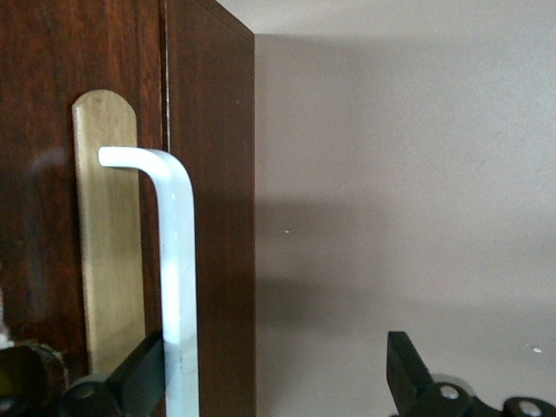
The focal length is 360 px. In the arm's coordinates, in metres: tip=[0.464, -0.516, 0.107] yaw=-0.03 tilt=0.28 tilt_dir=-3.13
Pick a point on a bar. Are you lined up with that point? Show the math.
Bar: at (176, 285)
Spot straight below the gripper: (333, 279)
Offset right in the picture ≈ -0.028 m
Offset up in the picture ≈ 0.038 m
Picture right, in the arm's axes = (cos(yaw), sin(yaw)) = (cos(-0.03), sin(-0.03)) = (1.000, -0.030)
Picture up, in the arm's axes = (-sin(yaw), cos(yaw)) = (0.030, 1.000)
Move = offset right × picture right + offset up × picture up = -0.028 × (1.000, -0.030) + 0.038 × (0.030, 1.000) = (-0.027, 0.039) m
Target = tip + move = (0.464, -0.516) + (-0.027, 0.039) = (0.437, -0.477) m
Length of the move = √((-0.027)² + 0.039²) = 0.047 m
Lined up (within 0.02 m)? 0.047 ≥ 0.02, so no
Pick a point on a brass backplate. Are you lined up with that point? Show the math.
Brass backplate: at (108, 245)
Spot straight below the gripper: (333, 279)
Offset right in the picture ≈ -0.058 m
Offset up in the picture ≈ 0.052 m
Picture right, in the arm's axes = (cos(yaw), sin(yaw)) = (cos(-0.03), sin(-0.03)) = (1.000, -0.030)
Picture up, in the arm's axes = (-sin(yaw), cos(yaw)) = (0.030, 1.000)
Move = offset right × picture right + offset up × picture up = -0.058 × (1.000, -0.030) + 0.052 × (0.030, 1.000) = (-0.056, 0.054) m
Target = tip + move = (0.464, -0.516) + (-0.056, 0.054) = (0.408, -0.462) m
Length of the move = √((-0.056)² + 0.054²) = 0.078 m
Lined up (within 0.02 m)? 0.078 ≥ 0.02, so no
